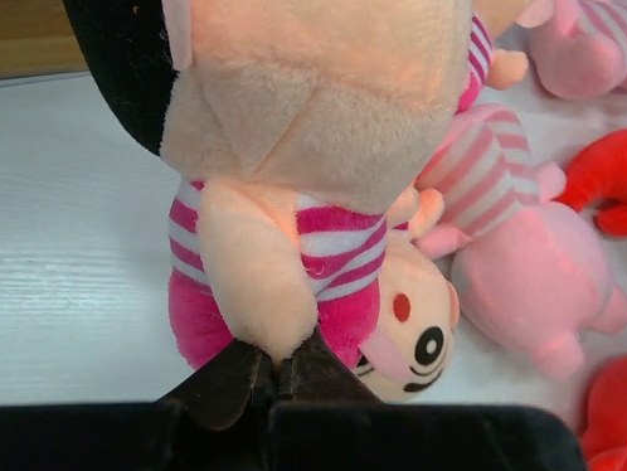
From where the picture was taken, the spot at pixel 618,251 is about 449 mm away.
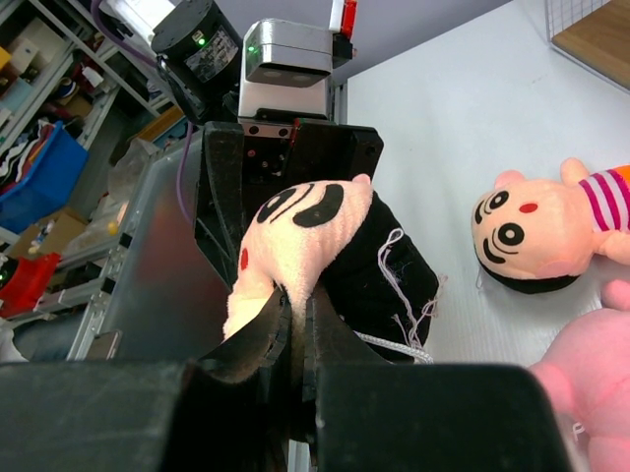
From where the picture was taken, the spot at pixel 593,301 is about 359 mm away.
